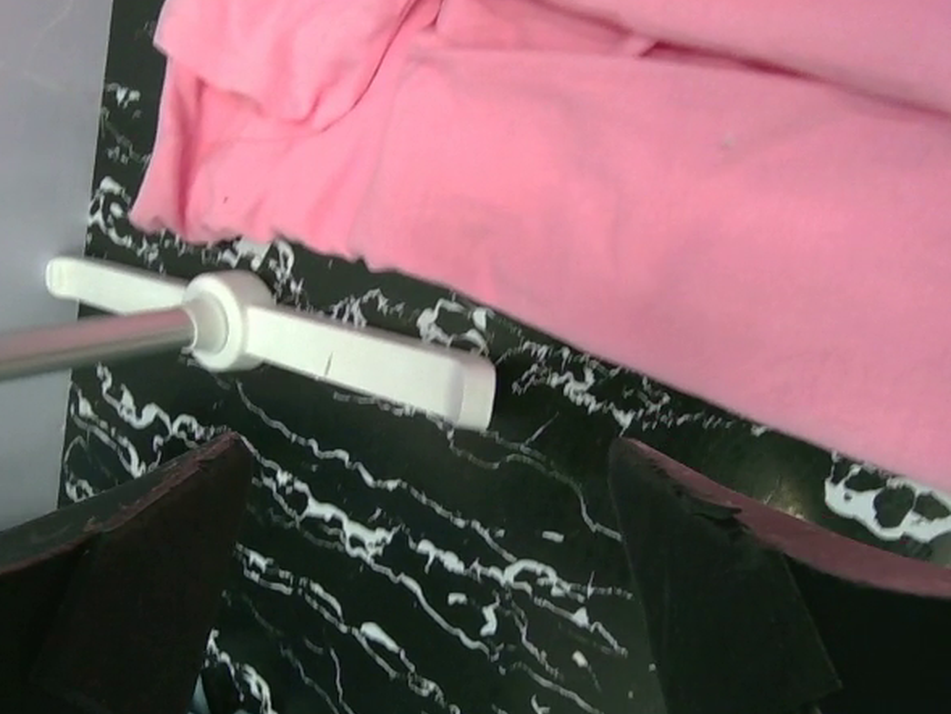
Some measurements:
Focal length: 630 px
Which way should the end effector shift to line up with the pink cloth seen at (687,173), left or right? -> Right.
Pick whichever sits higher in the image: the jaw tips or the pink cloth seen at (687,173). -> The pink cloth seen at (687,173).
